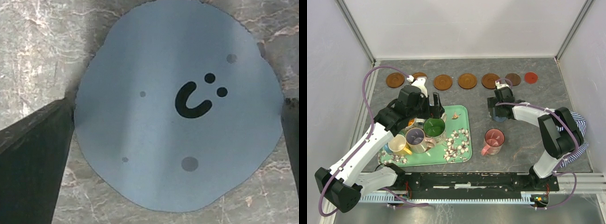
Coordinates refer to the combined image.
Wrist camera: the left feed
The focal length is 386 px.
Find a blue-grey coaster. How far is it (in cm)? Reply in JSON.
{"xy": [179, 123], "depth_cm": 15.5}
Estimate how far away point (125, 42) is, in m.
0.147
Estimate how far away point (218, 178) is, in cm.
16.3
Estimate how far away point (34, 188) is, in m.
0.111
